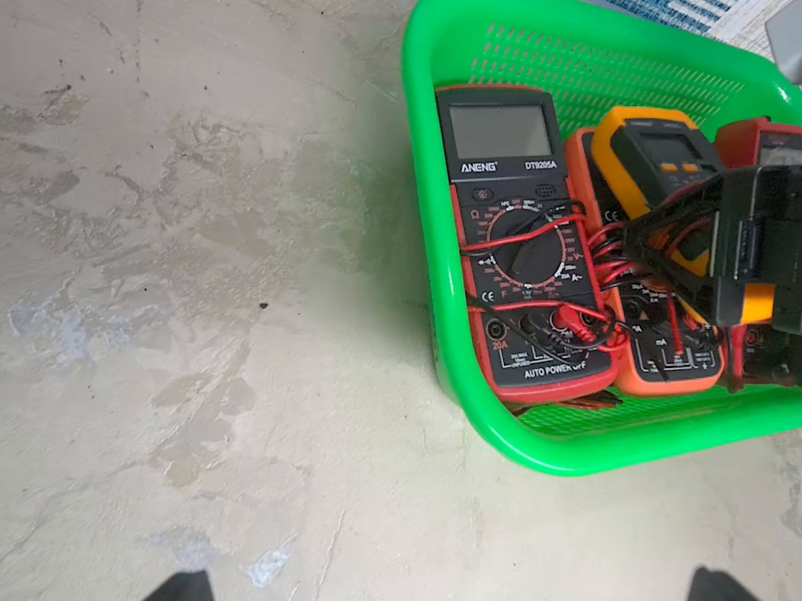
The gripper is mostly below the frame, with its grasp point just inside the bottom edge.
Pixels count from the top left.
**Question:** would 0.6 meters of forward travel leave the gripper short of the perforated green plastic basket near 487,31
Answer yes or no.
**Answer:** no

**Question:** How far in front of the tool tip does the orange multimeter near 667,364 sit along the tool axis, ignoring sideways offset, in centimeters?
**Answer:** 19.2 centimeters

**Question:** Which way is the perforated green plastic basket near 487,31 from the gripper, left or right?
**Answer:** right

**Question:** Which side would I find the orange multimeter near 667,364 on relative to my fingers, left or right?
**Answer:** right

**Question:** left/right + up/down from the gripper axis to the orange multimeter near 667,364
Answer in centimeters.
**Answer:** right 12.9 centimeters, then down 7.4 centimeters

